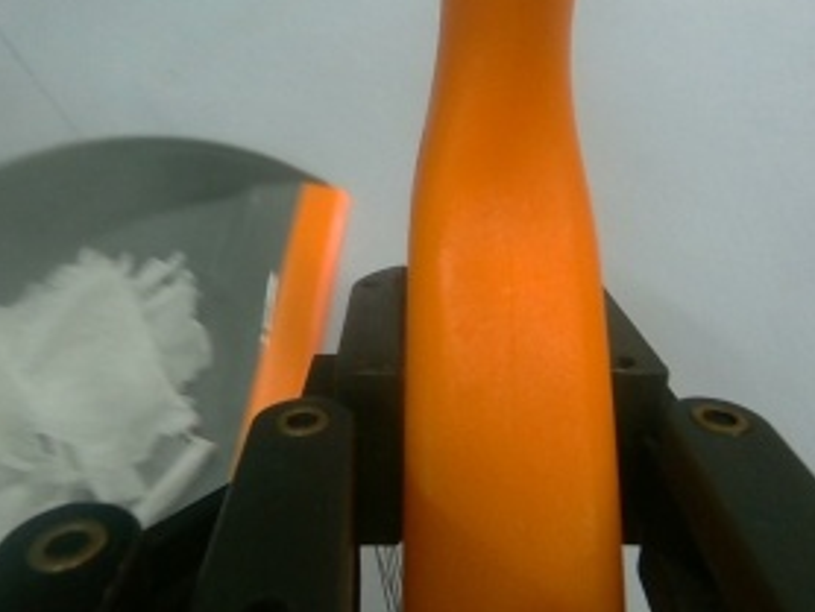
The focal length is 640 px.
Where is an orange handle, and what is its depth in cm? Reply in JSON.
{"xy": [508, 472], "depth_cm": 6.9}
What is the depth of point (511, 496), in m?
0.068
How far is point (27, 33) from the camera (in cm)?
30.7
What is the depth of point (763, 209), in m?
0.215
